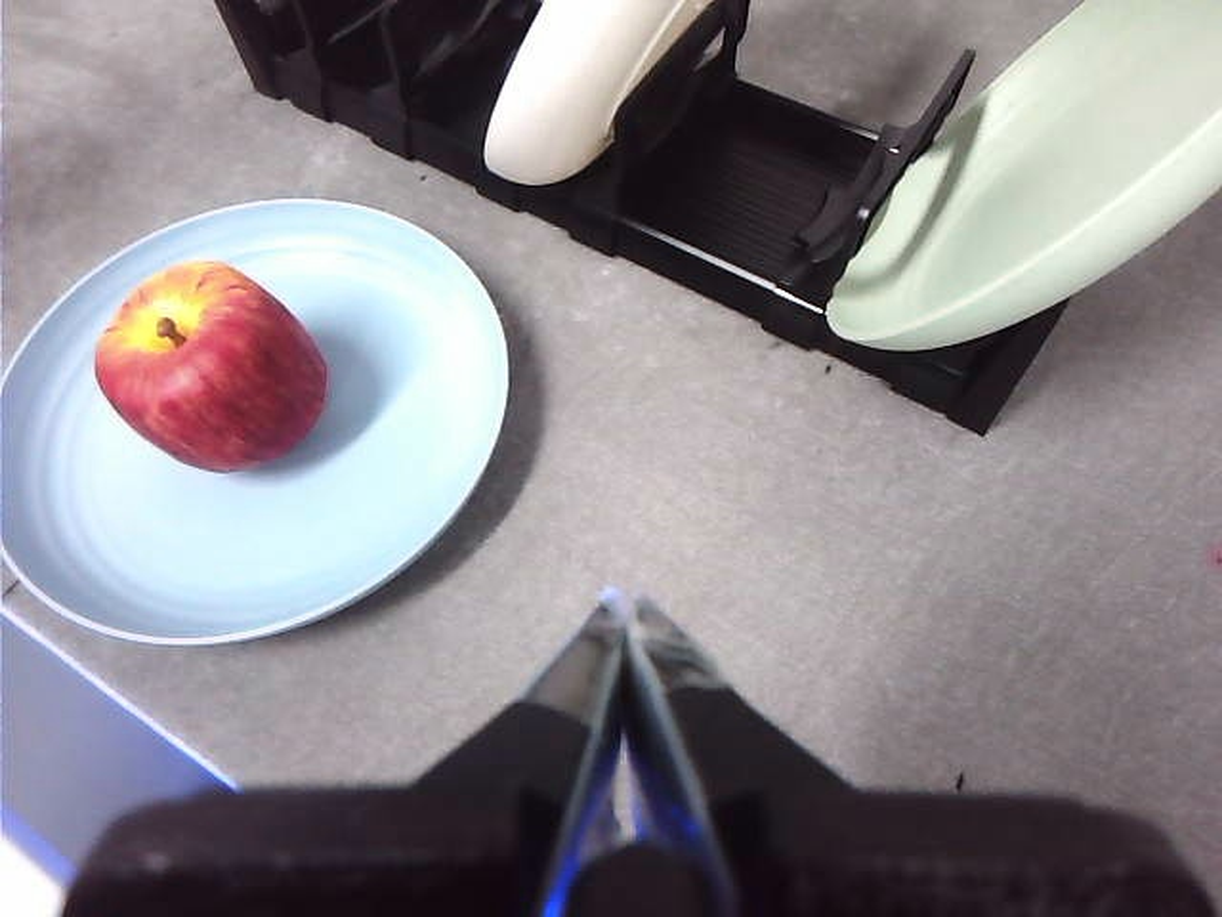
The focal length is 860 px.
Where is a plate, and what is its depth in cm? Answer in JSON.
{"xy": [384, 440], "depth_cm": 34.4}
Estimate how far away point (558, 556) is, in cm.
32.5
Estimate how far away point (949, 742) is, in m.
0.29
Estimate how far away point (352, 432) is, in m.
0.35
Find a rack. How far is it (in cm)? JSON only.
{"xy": [743, 191], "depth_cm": 40.8}
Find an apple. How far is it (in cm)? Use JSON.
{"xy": [212, 365], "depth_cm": 28.8}
